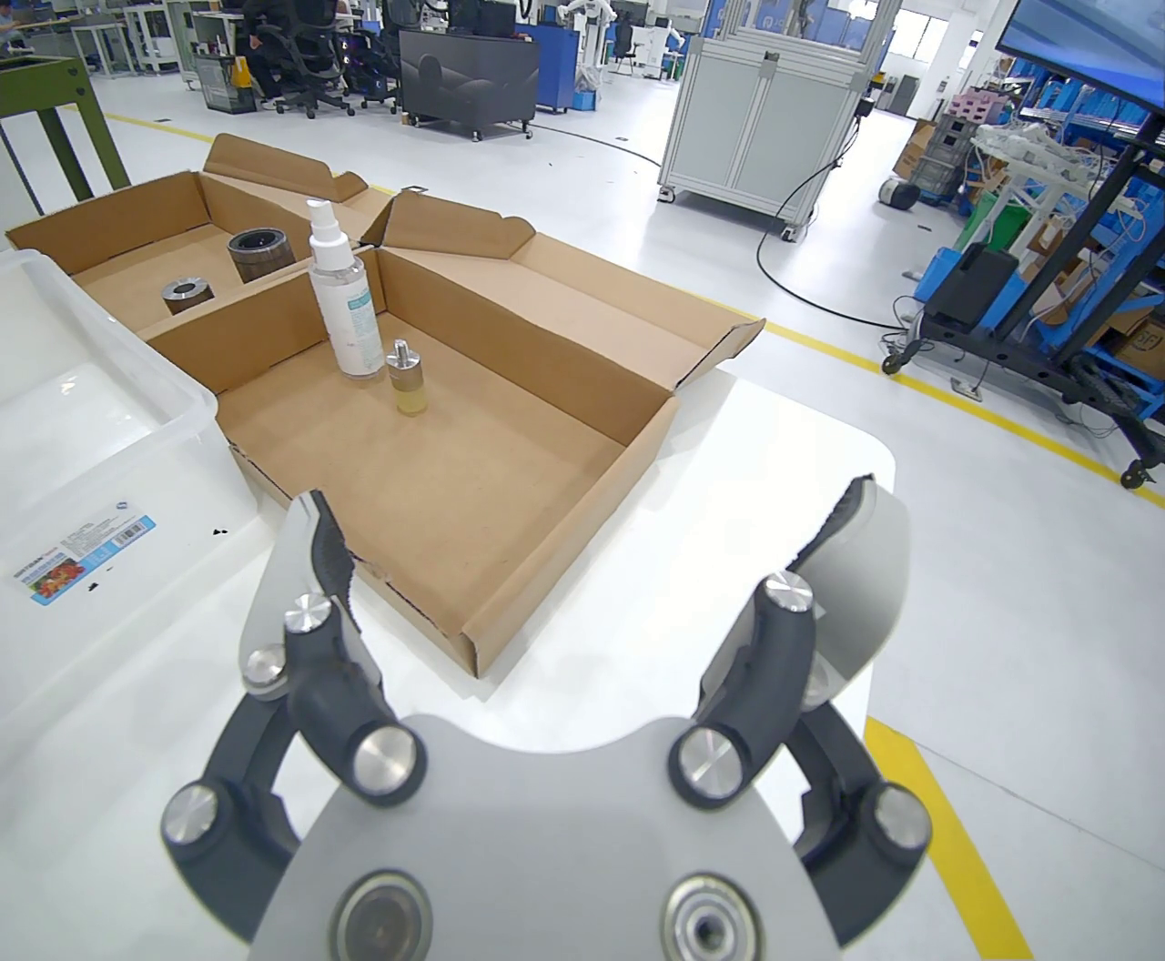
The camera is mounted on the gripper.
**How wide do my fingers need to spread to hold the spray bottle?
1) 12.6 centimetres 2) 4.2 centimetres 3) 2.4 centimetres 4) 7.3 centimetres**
2

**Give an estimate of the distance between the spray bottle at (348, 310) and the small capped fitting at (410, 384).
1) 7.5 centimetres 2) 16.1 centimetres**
1

